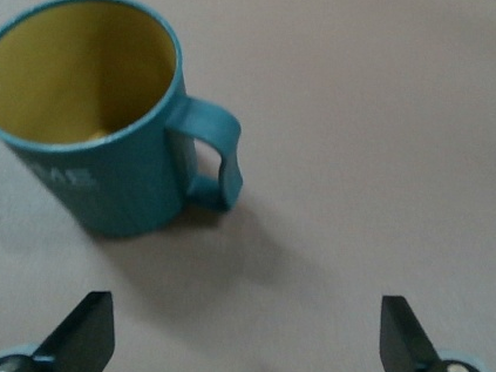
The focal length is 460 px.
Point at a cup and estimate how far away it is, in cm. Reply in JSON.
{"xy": [99, 114], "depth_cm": 26.5}
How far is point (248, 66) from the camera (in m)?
0.311
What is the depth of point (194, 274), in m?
0.235
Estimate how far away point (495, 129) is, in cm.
29.2
